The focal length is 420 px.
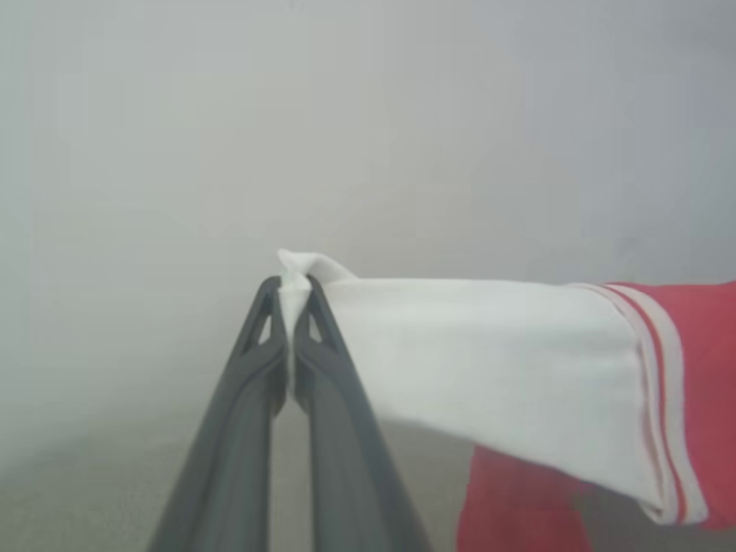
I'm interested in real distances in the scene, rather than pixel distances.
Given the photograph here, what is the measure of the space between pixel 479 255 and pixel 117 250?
0.54 metres

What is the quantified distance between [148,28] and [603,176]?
71.0 centimetres

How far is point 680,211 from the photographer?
2.677 ft

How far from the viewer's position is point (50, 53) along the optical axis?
16.24 inches

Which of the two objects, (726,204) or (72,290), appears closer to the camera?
(72,290)

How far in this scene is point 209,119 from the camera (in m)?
0.50

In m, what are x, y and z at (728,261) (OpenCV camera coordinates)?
(0.709, -0.031, 0.907)

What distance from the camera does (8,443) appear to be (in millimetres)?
554

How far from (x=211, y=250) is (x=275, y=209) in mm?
106

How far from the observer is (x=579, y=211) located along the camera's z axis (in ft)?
2.43

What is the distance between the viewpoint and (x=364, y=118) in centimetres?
56.3

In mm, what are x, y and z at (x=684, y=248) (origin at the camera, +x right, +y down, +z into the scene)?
(586, -53, 853)

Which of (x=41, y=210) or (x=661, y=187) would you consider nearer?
(x=41, y=210)

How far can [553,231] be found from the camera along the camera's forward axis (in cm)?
73.5

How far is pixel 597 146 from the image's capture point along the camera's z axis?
27.82 inches

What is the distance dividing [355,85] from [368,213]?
0.17 metres

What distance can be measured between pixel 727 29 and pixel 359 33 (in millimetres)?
627

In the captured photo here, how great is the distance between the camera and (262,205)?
0.56 m

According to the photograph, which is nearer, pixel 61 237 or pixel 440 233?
pixel 61 237

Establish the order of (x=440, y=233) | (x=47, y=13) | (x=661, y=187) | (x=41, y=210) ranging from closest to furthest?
(x=47, y=13) < (x=41, y=210) < (x=440, y=233) < (x=661, y=187)

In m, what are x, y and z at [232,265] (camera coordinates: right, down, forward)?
(-0.192, -0.015, 0.571)

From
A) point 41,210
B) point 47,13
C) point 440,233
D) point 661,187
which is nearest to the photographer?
point 47,13

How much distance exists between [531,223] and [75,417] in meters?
0.77
